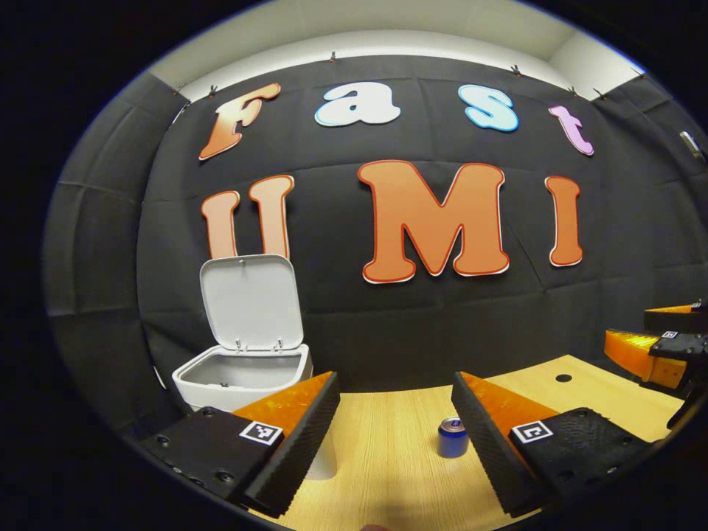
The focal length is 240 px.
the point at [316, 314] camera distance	25 inches
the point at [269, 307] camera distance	19 inches
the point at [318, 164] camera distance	24 inches
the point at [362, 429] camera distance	20 inches
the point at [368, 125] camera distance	23 inches
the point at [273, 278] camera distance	19 inches
